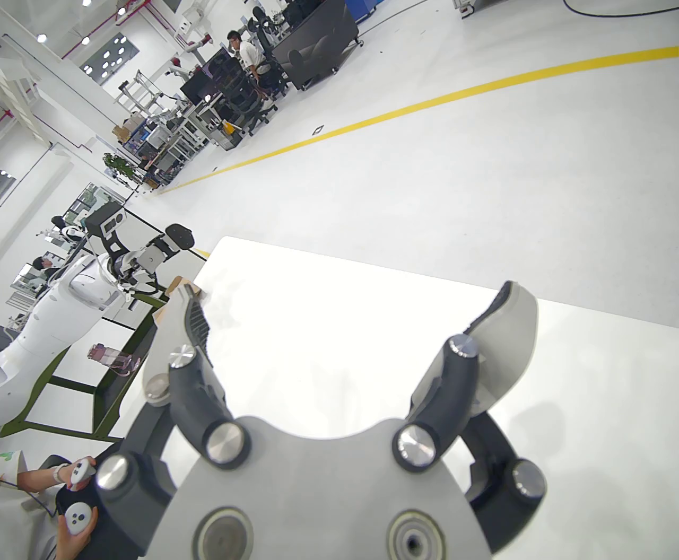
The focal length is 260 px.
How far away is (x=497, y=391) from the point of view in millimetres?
72

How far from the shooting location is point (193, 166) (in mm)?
4664

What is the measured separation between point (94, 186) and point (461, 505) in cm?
757.6

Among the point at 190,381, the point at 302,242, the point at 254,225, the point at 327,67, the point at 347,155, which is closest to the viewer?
the point at 190,381

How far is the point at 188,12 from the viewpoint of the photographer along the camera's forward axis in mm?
4503

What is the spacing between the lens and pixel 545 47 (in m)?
1.294

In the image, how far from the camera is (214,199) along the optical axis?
10.763ft

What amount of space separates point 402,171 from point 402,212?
335 mm

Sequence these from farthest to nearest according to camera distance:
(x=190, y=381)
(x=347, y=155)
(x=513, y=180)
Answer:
(x=347, y=155)
(x=513, y=180)
(x=190, y=381)

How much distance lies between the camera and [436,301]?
0.311m

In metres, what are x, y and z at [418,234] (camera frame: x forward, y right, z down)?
(1.165, 0.404, -0.163)

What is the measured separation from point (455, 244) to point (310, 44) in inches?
124.33

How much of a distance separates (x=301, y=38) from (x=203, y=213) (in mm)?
2374

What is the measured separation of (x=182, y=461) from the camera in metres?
0.439

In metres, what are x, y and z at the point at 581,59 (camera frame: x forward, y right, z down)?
(1.102, 1.281, -1.066)

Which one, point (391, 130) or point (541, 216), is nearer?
point (541, 216)

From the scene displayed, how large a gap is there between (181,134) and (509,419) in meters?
5.786

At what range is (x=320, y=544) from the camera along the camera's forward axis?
44mm

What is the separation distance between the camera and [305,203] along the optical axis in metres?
1.900

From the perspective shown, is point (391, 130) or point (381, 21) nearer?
point (391, 130)

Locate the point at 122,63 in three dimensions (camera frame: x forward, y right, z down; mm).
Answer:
(5062, -4560, -4510)

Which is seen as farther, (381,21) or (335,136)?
(381,21)

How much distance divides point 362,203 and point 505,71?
3.842 feet
